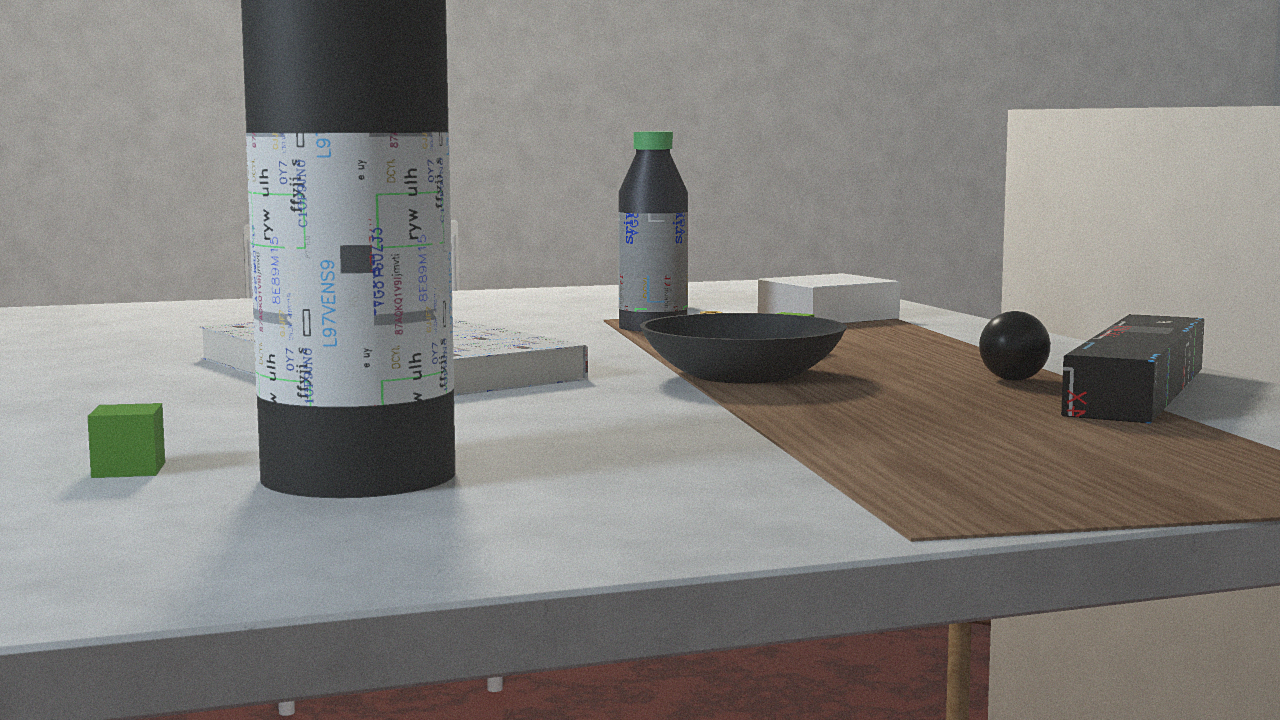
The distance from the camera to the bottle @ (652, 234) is 117.2 centimeters.
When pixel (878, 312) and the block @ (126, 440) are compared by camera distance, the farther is pixel (878, 312).
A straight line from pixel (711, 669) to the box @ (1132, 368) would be 226.4 centimeters long.
